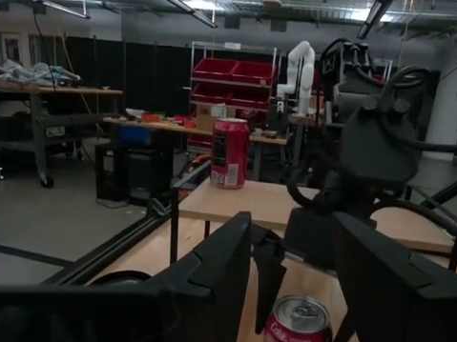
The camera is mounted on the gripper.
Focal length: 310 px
> How far ahead of the fingertips is the red can located at (230, 131), measured along the gripper's pointing direction, in inches? No need to be exact.
around 17 inches
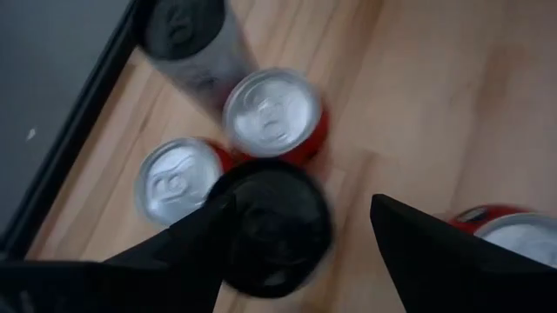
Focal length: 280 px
> How far ahead of the fingertips is the dark-topped can located at (188, 33), measured along the gripper's pointing direction, in inches? No need to be exact.
around 2 inches
